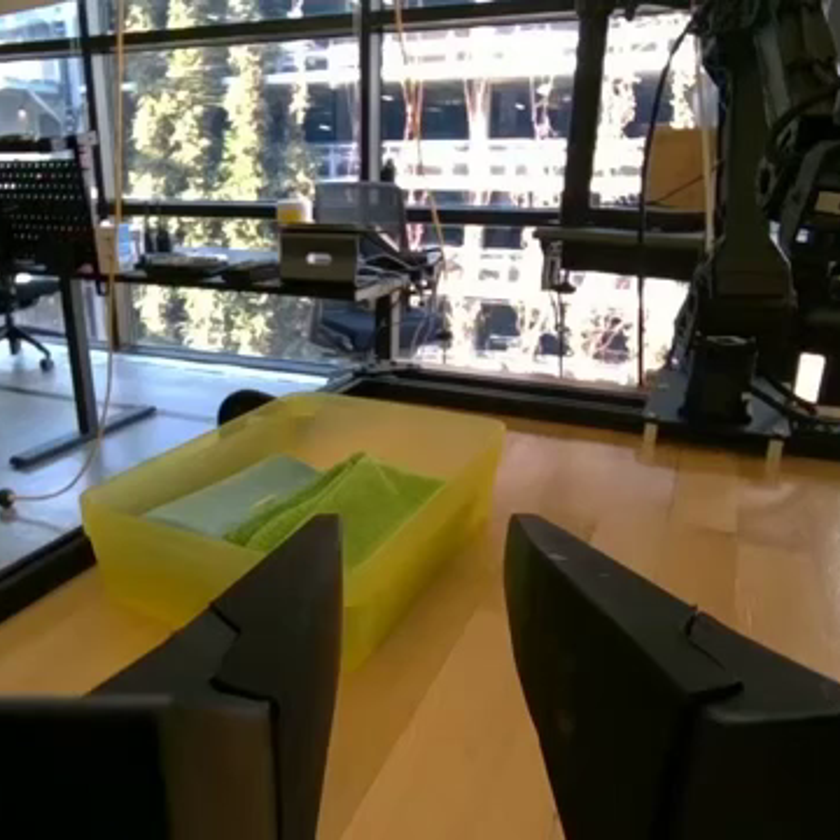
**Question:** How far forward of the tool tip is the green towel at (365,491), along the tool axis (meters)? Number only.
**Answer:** 0.365

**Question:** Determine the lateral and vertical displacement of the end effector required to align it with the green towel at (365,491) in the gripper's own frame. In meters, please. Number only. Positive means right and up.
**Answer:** (-0.007, -0.157)

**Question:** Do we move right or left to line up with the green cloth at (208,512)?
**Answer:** left

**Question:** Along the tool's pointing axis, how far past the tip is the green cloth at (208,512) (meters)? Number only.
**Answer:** 0.354

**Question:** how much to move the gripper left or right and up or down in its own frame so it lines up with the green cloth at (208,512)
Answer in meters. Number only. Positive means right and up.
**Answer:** (-0.111, -0.168)

